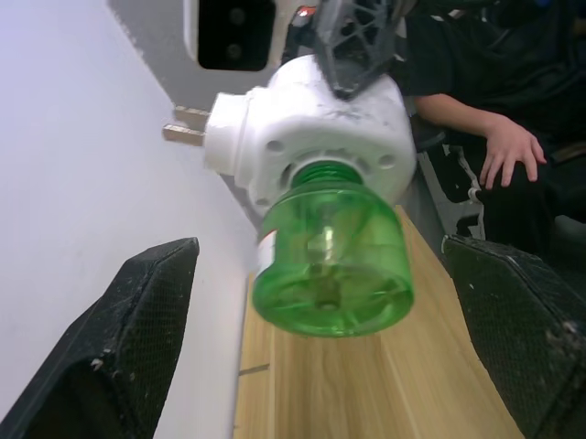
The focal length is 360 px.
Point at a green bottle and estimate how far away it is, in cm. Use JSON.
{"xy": [334, 276], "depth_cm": 8.8}
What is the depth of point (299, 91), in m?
0.11
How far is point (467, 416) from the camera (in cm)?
28.6
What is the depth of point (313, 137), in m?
0.11
